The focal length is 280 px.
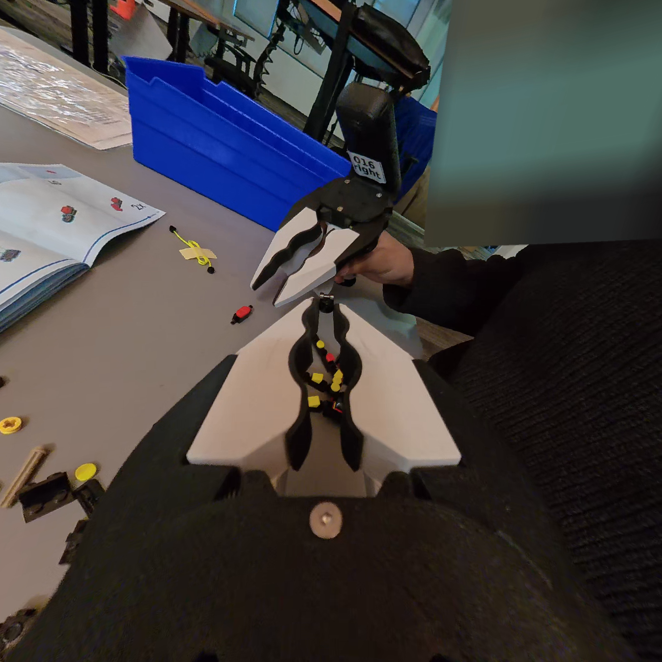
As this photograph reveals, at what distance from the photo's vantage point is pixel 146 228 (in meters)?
0.284

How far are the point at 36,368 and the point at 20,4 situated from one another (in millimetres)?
4292

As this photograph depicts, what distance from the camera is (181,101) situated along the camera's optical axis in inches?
11.99

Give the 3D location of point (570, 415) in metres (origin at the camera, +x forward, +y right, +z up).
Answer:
(0.170, 0.147, -0.052)

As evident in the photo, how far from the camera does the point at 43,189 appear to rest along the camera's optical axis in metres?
0.232

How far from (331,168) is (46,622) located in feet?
1.945

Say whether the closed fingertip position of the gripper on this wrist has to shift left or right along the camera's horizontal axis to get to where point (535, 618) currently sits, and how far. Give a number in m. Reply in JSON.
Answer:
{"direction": "right", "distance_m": 0.029}

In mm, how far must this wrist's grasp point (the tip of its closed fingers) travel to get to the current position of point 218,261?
204

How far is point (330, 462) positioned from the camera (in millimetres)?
209

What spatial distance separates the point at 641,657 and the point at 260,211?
1.524 ft

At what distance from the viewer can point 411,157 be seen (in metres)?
2.089

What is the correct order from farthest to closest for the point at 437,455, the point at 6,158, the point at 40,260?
the point at 6,158, the point at 40,260, the point at 437,455

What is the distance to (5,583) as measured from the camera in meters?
0.109

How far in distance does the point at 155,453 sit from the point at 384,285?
0.363 metres

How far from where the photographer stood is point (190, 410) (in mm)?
76

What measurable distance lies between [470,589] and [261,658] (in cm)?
3.1

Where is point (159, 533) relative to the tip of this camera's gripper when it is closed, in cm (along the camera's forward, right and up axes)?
(-10.1, -3.2, -5.2)

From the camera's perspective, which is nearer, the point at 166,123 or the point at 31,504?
the point at 31,504

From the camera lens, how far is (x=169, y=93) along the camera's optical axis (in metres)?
0.301

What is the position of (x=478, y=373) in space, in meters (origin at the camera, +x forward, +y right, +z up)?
(0.246, 0.131, -0.037)

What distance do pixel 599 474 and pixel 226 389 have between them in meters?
0.191

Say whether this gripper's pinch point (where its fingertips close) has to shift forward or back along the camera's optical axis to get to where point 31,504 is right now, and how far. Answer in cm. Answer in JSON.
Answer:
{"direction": "back", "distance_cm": 3.0}

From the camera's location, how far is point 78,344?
0.180 meters

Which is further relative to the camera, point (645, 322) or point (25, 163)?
point (25, 163)

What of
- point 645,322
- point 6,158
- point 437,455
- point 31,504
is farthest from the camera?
point 6,158

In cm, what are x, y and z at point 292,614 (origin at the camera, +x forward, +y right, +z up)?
(4.0, -0.6, -4.1)
